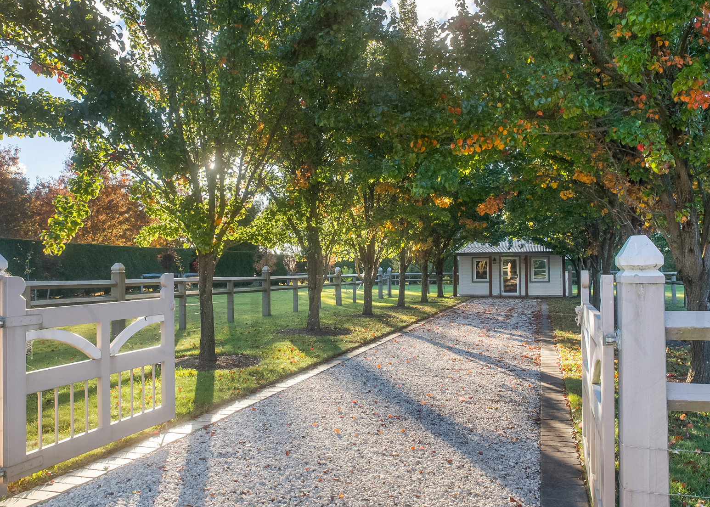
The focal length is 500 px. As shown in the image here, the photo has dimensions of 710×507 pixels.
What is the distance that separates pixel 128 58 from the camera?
6500mm

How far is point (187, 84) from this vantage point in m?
6.37

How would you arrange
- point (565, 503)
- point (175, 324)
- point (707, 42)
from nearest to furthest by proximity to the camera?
point (565, 503)
point (707, 42)
point (175, 324)

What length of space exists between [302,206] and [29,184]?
60.1ft

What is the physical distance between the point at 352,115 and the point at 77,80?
3757 mm

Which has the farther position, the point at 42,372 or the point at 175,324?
the point at 175,324

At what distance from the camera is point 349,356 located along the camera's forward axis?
8.55m

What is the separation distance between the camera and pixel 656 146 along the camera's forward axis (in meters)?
5.08

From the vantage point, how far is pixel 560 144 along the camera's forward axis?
24.0 feet

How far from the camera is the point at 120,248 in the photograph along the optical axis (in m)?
20.9

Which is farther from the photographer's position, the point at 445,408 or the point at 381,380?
the point at 381,380

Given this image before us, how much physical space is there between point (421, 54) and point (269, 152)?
2712 millimetres

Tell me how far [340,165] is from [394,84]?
8.44 ft

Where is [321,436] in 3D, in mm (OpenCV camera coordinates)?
(-310, 1677, 4638)

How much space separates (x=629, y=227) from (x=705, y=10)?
15.5 feet

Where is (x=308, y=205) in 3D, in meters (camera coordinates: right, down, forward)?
(-0.92, -0.97, 10.06)

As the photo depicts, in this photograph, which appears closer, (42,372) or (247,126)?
(42,372)

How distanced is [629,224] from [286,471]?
267 inches

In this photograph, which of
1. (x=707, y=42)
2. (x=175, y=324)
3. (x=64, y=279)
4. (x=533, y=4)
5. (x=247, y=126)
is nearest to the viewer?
(x=707, y=42)

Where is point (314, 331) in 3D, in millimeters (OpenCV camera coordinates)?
(-900, 1735, 11279)

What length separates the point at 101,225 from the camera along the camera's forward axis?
2260cm

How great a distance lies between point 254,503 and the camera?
3327mm

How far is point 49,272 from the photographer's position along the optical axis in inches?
735
